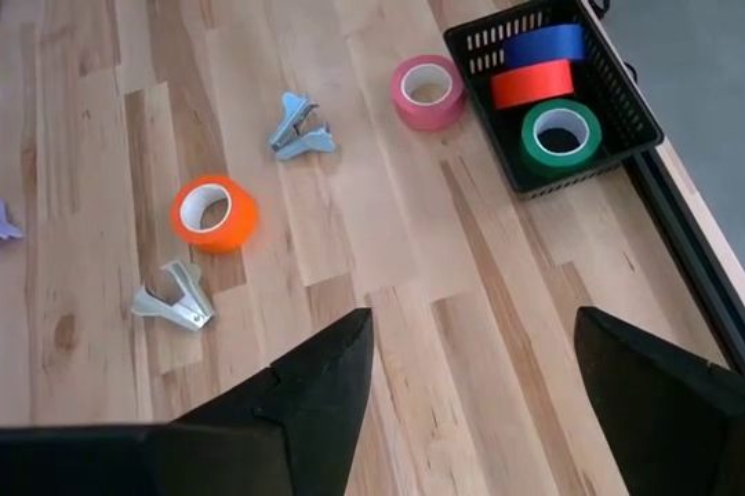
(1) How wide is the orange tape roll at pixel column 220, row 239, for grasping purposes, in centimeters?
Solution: My estimate is 6.7 centimeters.
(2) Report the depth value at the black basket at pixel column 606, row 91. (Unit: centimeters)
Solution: Looks like 34.8 centimeters.
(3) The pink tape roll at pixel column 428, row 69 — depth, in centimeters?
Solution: Maybe 38.5 centimeters.
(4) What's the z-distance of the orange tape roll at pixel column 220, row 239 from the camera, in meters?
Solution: About 0.350 meters.
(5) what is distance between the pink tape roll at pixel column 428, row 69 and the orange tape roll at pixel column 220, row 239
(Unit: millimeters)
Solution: 223 millimeters
